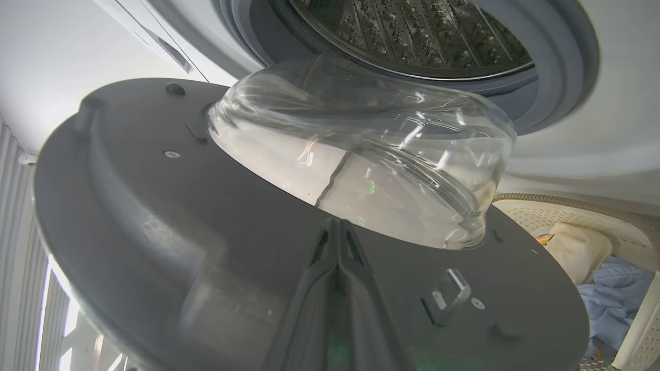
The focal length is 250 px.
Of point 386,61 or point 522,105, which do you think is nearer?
point 522,105

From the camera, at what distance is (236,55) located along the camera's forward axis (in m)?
0.32

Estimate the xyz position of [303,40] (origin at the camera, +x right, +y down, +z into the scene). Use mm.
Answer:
(-34, -189, 329)

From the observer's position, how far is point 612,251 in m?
0.32

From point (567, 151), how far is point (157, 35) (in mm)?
505

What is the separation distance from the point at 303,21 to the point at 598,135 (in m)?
0.33

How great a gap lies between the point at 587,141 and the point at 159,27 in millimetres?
461

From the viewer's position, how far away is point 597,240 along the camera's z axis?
332 millimetres

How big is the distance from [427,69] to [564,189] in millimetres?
258

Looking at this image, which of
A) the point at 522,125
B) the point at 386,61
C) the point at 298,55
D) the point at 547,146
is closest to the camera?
the point at 522,125

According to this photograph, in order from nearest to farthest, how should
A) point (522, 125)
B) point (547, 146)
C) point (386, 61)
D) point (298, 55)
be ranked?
point (522, 125), point (547, 146), point (298, 55), point (386, 61)

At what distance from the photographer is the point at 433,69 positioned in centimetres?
36.0

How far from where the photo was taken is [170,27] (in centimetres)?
26.9

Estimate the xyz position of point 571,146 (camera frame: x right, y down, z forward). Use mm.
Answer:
(237, -38, 241)

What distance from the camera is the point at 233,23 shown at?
251mm

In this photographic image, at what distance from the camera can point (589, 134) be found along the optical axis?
0.21 metres

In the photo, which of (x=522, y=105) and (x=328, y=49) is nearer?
(x=522, y=105)

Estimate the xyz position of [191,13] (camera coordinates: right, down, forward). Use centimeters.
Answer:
(-14.2, -17.6, 25.1)

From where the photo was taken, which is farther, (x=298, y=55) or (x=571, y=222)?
(x=571, y=222)

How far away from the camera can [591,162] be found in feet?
0.82

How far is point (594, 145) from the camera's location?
8.62 inches

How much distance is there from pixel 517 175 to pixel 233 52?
0.45 metres

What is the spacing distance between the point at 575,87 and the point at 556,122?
69 millimetres
